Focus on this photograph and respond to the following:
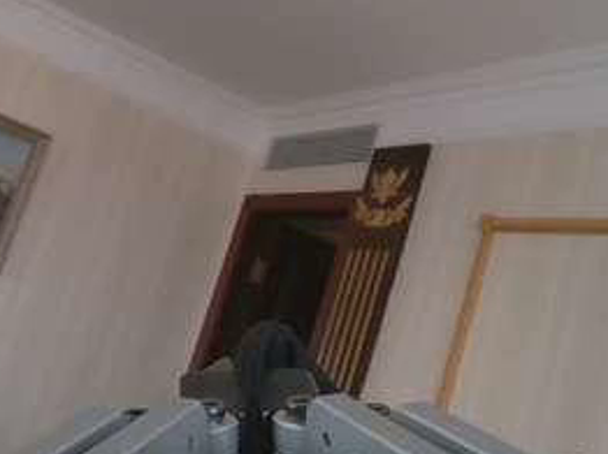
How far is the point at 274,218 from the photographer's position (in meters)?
3.926

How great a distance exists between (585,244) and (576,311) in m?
0.190

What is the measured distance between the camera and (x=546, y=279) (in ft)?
8.688

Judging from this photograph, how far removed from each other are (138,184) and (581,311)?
6.681ft

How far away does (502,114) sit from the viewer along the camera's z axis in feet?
9.914

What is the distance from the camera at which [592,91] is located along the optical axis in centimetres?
274.6

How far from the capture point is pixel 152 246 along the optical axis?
155.11 inches

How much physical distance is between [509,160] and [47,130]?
184.9cm

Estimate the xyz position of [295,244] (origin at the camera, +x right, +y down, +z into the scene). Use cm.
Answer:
(-4.2, 7.0, 387.7)

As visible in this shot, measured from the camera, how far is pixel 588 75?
2.778 meters

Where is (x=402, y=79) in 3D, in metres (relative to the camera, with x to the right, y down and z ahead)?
(0.354, -0.543, 3.404)

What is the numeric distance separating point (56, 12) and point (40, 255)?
100.5cm

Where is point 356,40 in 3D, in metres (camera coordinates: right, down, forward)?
(0.176, -0.648, 3.185)

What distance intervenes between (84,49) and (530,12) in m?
1.904

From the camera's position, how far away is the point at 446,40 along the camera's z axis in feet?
9.829

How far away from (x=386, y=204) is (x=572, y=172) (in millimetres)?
756

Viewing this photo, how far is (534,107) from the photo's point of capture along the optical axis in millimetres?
2916

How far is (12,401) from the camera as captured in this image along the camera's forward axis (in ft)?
11.809
